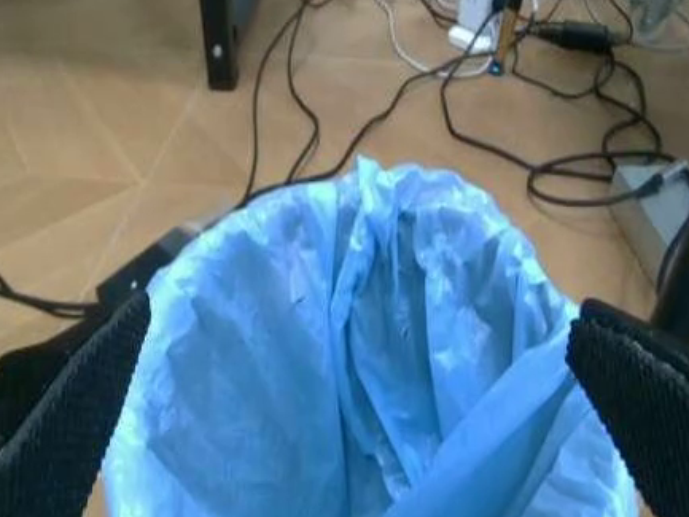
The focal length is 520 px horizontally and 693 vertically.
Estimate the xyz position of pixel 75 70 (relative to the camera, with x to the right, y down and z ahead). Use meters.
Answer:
(-0.552, -0.289, 1.044)

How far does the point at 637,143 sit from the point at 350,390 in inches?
28.98

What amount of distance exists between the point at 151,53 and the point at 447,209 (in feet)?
3.156

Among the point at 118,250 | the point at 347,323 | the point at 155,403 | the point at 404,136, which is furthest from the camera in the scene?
the point at 404,136

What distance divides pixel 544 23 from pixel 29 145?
1060mm

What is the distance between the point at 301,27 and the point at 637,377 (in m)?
1.161

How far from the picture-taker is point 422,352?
1.115 feet

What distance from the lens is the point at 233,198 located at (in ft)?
2.534

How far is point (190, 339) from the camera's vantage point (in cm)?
27.6

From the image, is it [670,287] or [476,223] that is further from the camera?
[670,287]

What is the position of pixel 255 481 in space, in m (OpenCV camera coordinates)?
(-0.060, 0.113, 0.339)

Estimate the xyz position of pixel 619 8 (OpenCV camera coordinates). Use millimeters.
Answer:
(637, -432, 1248)

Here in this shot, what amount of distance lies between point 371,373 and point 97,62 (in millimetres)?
964

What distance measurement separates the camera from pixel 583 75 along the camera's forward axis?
1.045 metres

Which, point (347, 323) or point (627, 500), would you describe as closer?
point (627, 500)

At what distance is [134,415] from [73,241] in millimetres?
560

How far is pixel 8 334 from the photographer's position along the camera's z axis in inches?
23.35

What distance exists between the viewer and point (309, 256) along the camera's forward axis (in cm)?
32.8

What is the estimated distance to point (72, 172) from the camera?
2.658 feet

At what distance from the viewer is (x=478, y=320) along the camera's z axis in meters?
0.312

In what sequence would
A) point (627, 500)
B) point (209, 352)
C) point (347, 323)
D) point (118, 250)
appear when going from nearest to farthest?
point (627, 500), point (209, 352), point (347, 323), point (118, 250)

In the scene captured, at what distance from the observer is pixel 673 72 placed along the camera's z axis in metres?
1.065
